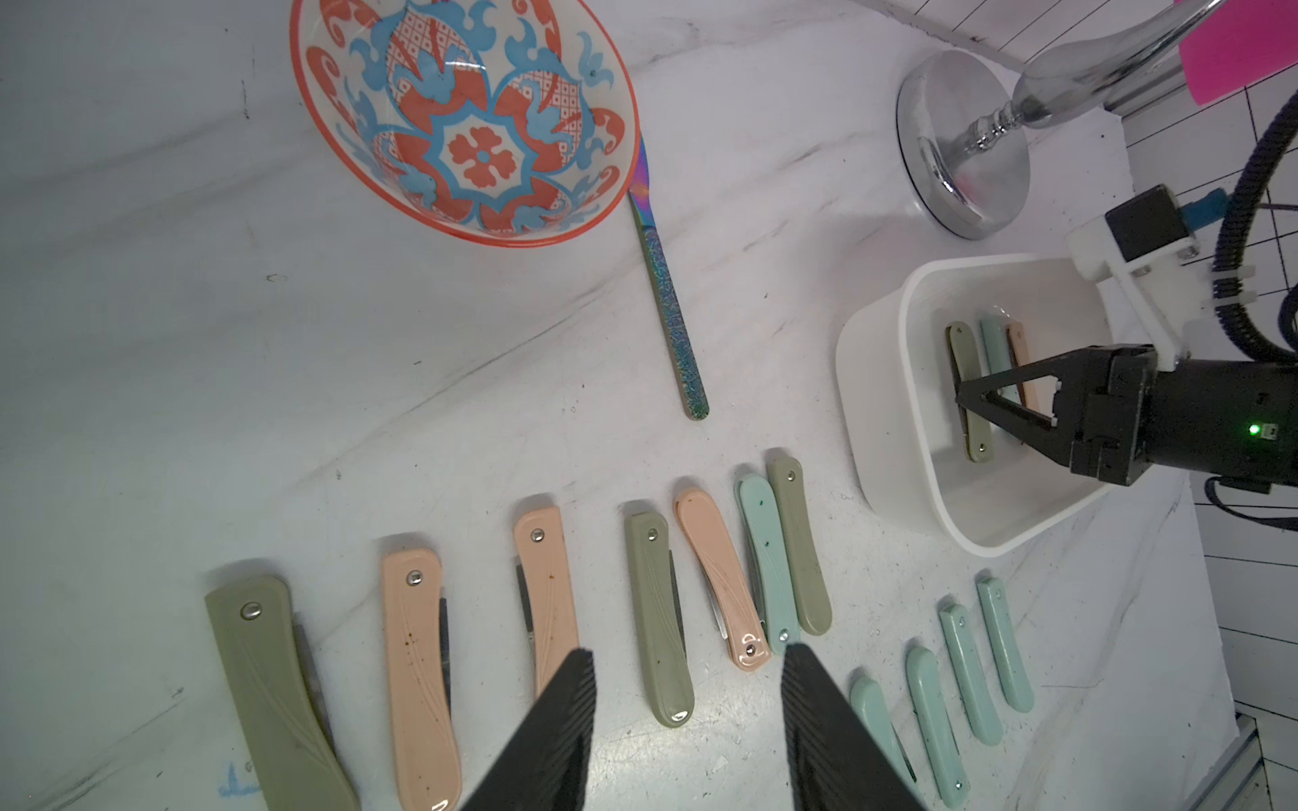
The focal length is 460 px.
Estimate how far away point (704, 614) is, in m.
0.249
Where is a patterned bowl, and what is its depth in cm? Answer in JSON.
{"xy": [470, 103], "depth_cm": 21.4}
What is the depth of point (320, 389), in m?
0.185
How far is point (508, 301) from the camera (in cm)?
22.2
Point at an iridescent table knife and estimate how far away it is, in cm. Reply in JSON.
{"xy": [669, 308], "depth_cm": 25.5}
